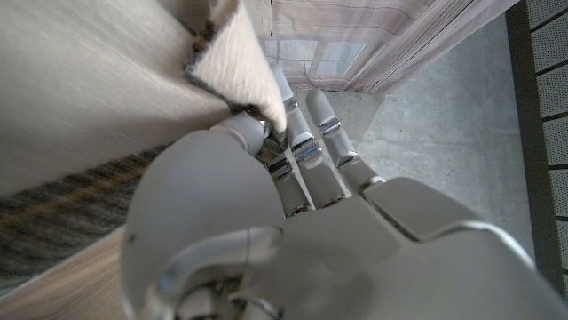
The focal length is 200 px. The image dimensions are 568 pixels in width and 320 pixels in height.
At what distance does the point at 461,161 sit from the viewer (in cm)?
92.3

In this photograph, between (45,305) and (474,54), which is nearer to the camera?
(45,305)

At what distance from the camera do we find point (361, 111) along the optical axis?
3.035 feet

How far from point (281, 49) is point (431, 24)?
0.382 meters

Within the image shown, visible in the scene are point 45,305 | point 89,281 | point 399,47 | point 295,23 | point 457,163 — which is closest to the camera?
point 45,305

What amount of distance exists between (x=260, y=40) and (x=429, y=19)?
1.372ft

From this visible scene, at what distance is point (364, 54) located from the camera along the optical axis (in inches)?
24.17

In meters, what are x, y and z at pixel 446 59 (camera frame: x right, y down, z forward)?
(0.823, -0.478, 0.971)

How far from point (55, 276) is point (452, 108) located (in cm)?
139.4

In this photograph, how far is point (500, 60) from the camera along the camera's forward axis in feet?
3.245

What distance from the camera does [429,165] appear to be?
918mm

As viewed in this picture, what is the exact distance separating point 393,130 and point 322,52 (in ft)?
1.774

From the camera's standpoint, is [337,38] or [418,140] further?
[418,140]

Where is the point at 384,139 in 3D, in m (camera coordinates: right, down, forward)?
(0.491, -0.111, 0.922)

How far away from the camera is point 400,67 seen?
2.190 feet

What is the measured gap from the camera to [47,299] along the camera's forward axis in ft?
0.953

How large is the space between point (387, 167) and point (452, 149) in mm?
322

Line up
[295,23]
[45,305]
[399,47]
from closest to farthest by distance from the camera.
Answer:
[45,305], [295,23], [399,47]

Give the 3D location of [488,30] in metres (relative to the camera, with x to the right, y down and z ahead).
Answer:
(1.061, -0.626, 1.003)

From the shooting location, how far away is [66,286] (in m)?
0.317

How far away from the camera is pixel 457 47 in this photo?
981mm

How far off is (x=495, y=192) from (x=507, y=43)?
0.707 m
